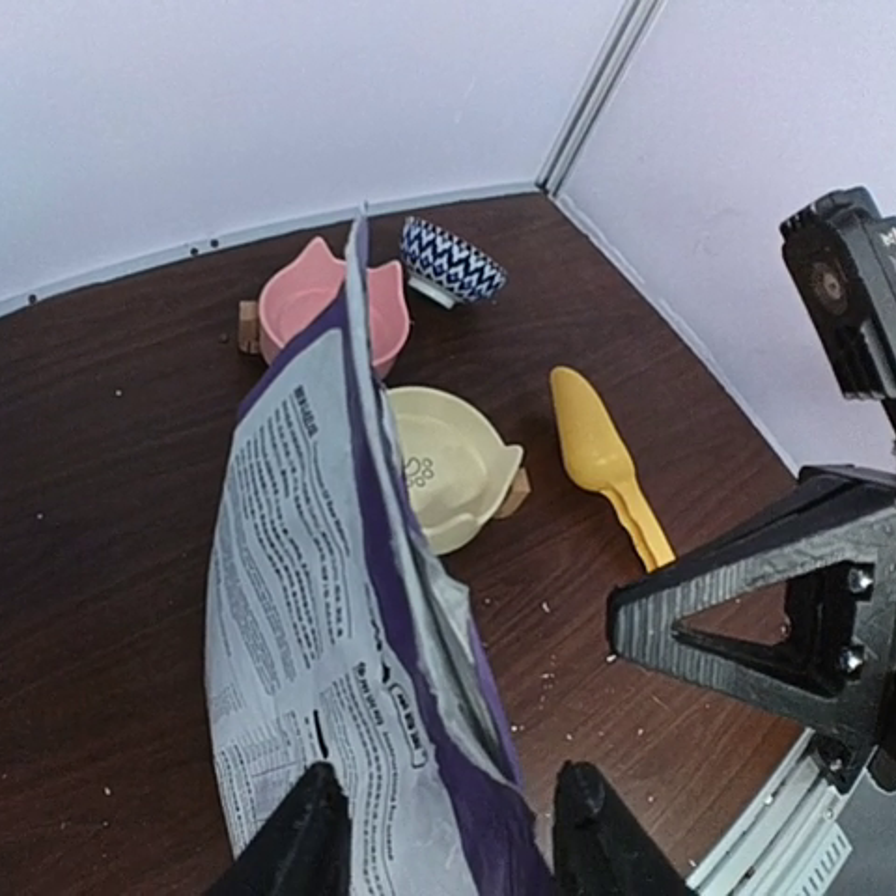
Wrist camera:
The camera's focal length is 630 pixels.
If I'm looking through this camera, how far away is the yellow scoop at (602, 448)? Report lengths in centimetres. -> Estimated at 51.3 cm.
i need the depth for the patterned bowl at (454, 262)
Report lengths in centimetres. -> About 54.3 cm.
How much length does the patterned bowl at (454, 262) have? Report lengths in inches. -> It comes to about 3.9 in.
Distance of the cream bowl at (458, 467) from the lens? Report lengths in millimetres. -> Approximately 491 mm.
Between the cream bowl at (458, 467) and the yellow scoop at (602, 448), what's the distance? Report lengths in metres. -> About 0.124 m, straight-line.
